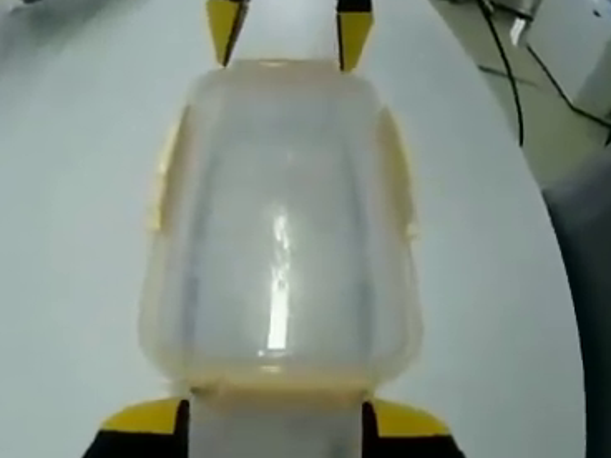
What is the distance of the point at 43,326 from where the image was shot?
17.5 centimetres

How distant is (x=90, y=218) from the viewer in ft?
0.709

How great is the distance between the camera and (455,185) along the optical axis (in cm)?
25.8

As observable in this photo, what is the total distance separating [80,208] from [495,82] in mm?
2383

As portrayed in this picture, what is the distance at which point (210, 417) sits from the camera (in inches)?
6.43

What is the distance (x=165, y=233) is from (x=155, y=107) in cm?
13.3

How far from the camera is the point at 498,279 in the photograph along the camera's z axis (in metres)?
0.220

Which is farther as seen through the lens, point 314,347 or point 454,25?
point 454,25

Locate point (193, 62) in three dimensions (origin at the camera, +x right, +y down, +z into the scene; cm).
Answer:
(-10.9, -16.8, 31.1)

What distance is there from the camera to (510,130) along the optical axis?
30.6cm

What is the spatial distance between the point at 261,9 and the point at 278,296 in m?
0.369

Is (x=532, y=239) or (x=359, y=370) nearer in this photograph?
(x=359, y=370)

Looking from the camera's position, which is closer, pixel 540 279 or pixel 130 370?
pixel 130 370

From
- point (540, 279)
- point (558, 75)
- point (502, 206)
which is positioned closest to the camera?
point (540, 279)

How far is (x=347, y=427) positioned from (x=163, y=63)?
1.156 ft

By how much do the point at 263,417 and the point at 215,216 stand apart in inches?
4.91

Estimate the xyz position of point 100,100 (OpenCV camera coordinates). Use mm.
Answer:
(-193, -126, 278)

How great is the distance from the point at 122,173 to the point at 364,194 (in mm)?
178

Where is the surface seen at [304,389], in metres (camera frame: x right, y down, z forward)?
(0.001, 0.084, 0.172)

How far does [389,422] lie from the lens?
0.089 meters

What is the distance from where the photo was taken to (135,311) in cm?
18.8

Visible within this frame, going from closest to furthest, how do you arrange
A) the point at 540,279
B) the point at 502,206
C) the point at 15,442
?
1. the point at 15,442
2. the point at 540,279
3. the point at 502,206

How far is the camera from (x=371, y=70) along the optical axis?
323 millimetres
